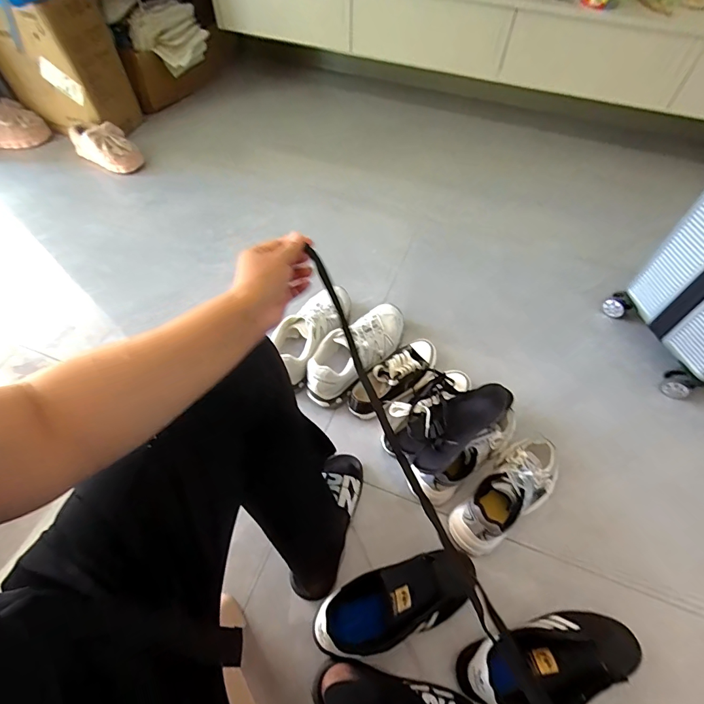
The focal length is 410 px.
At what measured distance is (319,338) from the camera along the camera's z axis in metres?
0.90

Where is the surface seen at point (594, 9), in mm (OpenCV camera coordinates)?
(723, -1022, 1220)

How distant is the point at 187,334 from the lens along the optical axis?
1.219 ft

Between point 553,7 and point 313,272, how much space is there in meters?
1.36

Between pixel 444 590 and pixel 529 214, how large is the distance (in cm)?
127.2

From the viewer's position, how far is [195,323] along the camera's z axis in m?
0.38

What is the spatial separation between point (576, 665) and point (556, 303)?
0.86 meters

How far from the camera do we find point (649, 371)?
3.358 ft

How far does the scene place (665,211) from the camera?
56.89 inches

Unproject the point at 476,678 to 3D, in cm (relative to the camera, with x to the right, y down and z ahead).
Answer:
(17.7, 46.4, 58.1)

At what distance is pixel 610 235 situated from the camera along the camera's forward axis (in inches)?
53.71

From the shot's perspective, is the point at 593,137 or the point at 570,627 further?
the point at 593,137

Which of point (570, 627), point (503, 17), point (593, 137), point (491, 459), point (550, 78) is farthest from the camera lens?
point (593, 137)

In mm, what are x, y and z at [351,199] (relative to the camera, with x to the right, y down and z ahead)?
(-4, -695, 1861)

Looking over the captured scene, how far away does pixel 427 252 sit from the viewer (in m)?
1.20

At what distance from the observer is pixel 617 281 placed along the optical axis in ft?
3.92

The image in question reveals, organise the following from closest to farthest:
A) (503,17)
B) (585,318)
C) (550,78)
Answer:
(585,318) < (503,17) < (550,78)

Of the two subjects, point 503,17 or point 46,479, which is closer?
point 46,479

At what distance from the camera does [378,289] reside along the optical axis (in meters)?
1.15

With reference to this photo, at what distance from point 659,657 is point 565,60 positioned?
5.495ft

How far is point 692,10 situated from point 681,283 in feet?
3.19

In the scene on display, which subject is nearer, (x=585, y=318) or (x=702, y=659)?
(x=702, y=659)

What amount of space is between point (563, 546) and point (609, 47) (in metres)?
1.55
